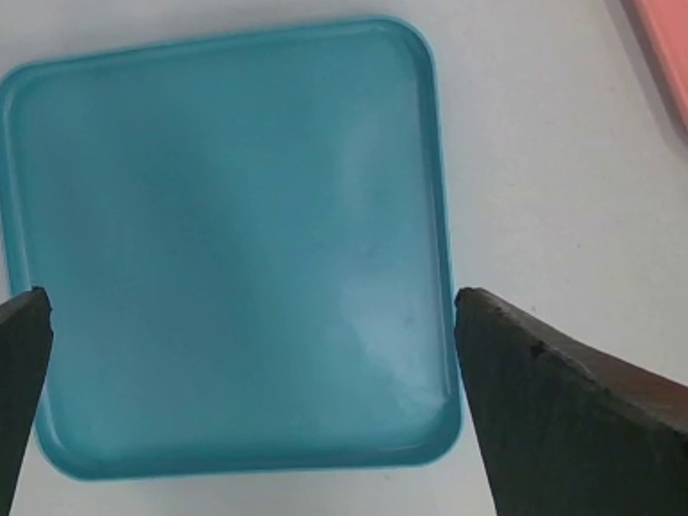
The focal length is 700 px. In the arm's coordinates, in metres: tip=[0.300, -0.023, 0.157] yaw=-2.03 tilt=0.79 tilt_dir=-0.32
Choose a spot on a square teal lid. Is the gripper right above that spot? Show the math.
Square teal lid: at (222, 206)
Going straight down, the gripper lands at: (305, 222)
Gap right in the picture ≈ -0.034 m
Gap up in the picture ≈ 0.006 m
Picture right, in the arm's axes = (cos(yaw), sin(yaw)) = (cos(-2.03), sin(-2.03)) = (-0.443, -0.896)
Picture up, in the arm's axes = (-sin(yaw), cos(yaw)) = (0.896, -0.443)
Move = gap right × picture right + gap up × picture up = -0.034 × (-0.443, -0.896) + 0.006 × (0.896, -0.443) = (0.020, 0.028) m
Goal = tip + move = (0.300, -0.023) + (0.020, 0.028) = (0.320, 0.005) m
Distance to move = √(0.020² + 0.028²) = 0.034 m
Lined up (within 0.02 m)? 0.034 ≥ 0.02, so no
